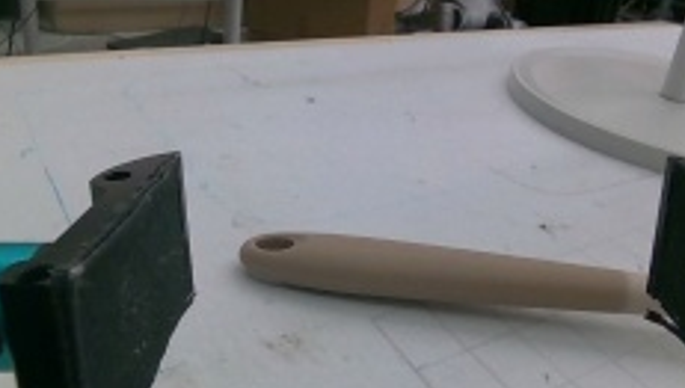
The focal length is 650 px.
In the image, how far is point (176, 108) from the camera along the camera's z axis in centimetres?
33.7

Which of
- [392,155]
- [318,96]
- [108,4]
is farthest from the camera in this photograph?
[108,4]

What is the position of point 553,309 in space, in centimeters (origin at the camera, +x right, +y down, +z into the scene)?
(7.2, 3.9, 22.0)

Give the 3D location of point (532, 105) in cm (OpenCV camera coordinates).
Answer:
(11.3, -5.3, 37.9)

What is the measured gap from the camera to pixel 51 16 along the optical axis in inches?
94.00

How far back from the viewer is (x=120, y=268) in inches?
3.02

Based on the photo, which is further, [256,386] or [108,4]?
[108,4]

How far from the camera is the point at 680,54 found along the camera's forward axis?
0.388 meters

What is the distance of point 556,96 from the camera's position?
38.0 cm

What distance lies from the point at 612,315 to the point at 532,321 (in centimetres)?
3.0

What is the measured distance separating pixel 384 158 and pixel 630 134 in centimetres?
13.8

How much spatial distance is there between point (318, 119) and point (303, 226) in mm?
105

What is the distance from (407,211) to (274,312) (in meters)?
0.085

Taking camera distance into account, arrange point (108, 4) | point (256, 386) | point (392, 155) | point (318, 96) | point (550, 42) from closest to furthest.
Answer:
1. point (256, 386)
2. point (392, 155)
3. point (318, 96)
4. point (550, 42)
5. point (108, 4)

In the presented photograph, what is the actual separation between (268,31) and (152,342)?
2.596 metres

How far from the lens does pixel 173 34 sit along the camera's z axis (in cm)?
237.4

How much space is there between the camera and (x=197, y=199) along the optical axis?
10.22 inches

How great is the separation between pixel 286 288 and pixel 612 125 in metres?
0.223

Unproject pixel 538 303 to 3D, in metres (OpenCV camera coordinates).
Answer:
(0.063, 0.035, 0.206)

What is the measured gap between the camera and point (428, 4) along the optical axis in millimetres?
2796

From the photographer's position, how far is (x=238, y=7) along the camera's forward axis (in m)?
2.041

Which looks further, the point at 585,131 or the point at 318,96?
the point at 318,96

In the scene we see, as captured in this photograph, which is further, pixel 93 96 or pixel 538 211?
pixel 93 96
